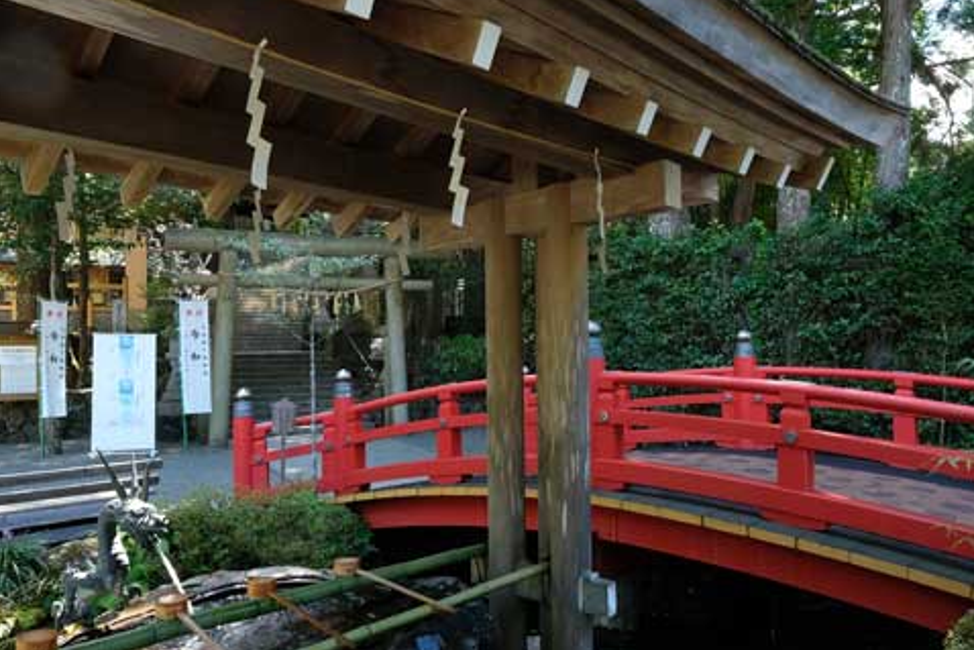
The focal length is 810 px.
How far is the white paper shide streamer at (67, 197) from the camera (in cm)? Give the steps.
Opposite edges: (66, 150), (66, 243)
Actual size ≈ 31.6 cm
Apparent size = 243 - 150 = 93 px
Depth = focal length * actual size / apparent size = 810 * 31.6 / 93 = 275.2 cm
